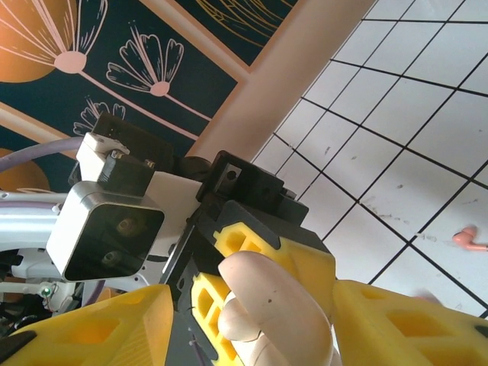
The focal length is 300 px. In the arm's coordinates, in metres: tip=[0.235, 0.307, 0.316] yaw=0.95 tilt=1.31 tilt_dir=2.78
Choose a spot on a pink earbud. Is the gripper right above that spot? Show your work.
Pink earbud: pixel (465, 238)
Where the gripper would land: (258, 300)
Offset right in the picture: about 0.037 m
Offset up in the picture: about 0.135 m
Picture right, in the arm's axes = (cos(yaw), sin(yaw)) = (cos(0.95), sin(0.95)) = (0.582, 0.813)
Picture up, in the arm's axes = (-sin(yaw), cos(yaw)) = (-0.813, 0.582)
Move = offset right * picture right + offset up * picture up = 0.037 * (0.582, 0.813) + 0.135 * (-0.813, 0.582) = (-0.088, 0.109) m
Goal = tip + move = (0.235, 0.307) + (-0.088, 0.109) = (0.147, 0.416) m
Length of the move = sqrt((-0.088)^2 + 0.109^2) = 0.140 m
Lined up (within 0.02 m)? 0.140 >= 0.02, so no
